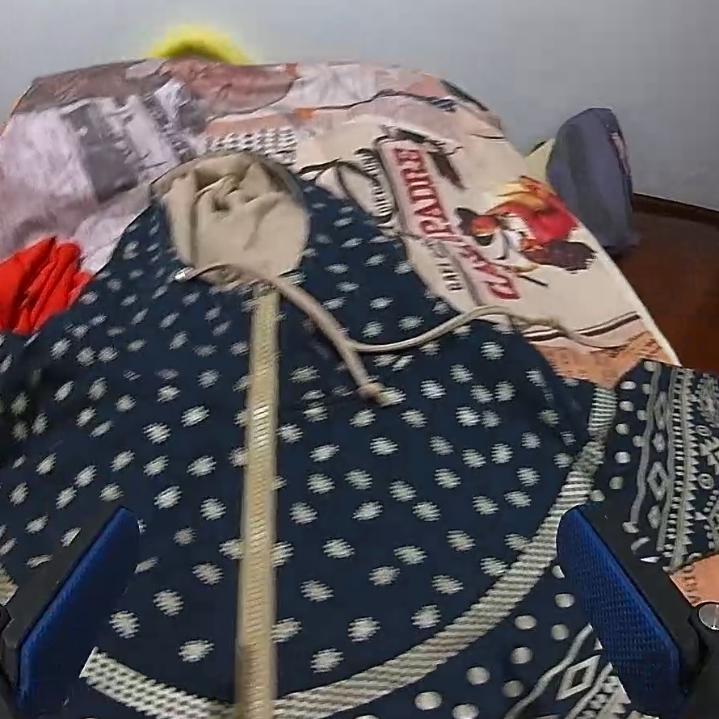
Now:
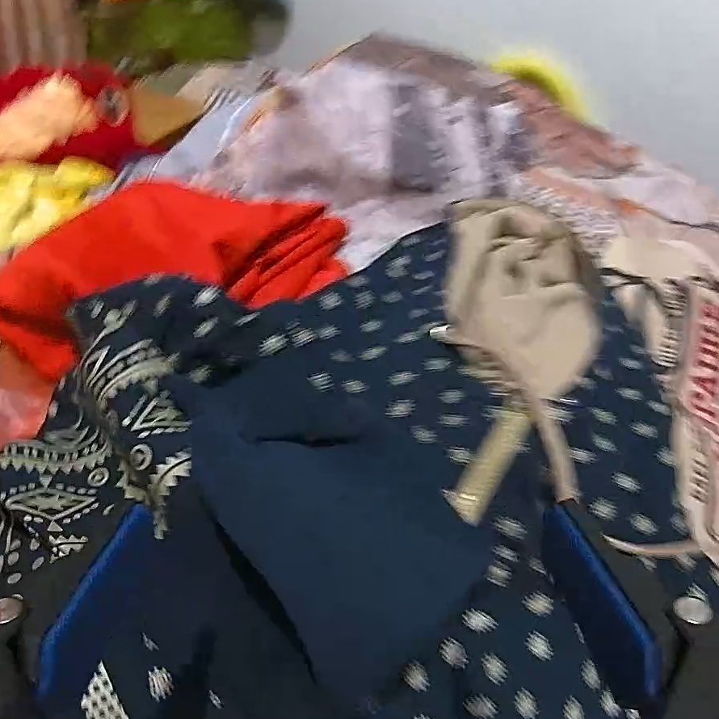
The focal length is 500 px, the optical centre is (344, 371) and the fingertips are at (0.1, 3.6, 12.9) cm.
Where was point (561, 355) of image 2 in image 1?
[284, 244]
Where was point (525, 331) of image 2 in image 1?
[246, 240]
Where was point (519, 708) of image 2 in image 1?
[398, 496]
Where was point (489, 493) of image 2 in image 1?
[274, 360]
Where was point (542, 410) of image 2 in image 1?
[281, 283]
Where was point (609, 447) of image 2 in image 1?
[353, 286]
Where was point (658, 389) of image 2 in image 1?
[378, 230]
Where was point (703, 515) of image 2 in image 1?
[467, 298]
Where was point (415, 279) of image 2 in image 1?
[147, 251]
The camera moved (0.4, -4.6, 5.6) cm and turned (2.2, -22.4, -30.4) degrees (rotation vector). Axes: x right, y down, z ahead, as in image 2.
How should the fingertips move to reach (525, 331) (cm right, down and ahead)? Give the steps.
In image 1: (246, 240)
Lens distortion: too large to triangulate
Depth ≈ 29.4 cm
Right of the camera ≈ 11.2 cm
Down from the camera ≈ -2.4 cm
From the fingertips = (right, down, depth) − fingertips = (11.2, -2.4, 29.4) − (0.1, 3.6, 12.9) = (11.1, -6.0, 16.5) cm
Would the fingertips close on that exact spot? no
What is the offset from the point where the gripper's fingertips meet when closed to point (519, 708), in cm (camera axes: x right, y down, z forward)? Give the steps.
In image 1: (398, 496)
Lens distortion: too large to triangulate
Depth ≈ 16.7 cm
Right of the camera ≈ 7.5 cm
Down from the camera ≈ 14.3 cm
From the fingertips = (right, down, depth) − fingertips = (7.5, 14.3, 16.7) − (0.1, 3.6, 12.9) = (7.4, 10.7, 3.8) cm
Would the fingertips close on that exact spot? no
